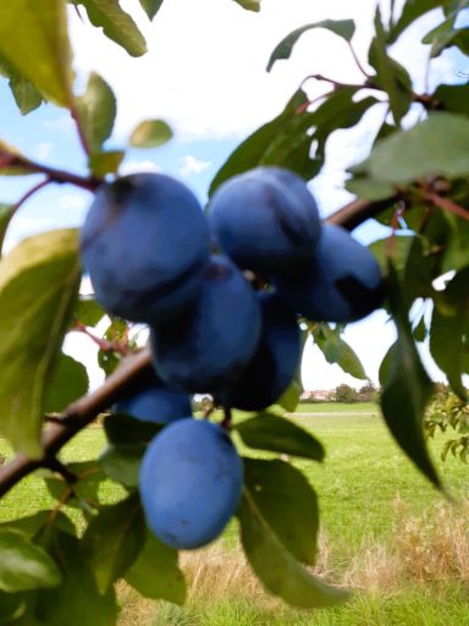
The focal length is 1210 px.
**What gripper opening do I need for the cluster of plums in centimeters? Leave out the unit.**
8.1

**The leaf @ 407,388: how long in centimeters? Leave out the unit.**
6.7

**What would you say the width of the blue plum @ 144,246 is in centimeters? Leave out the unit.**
3.5

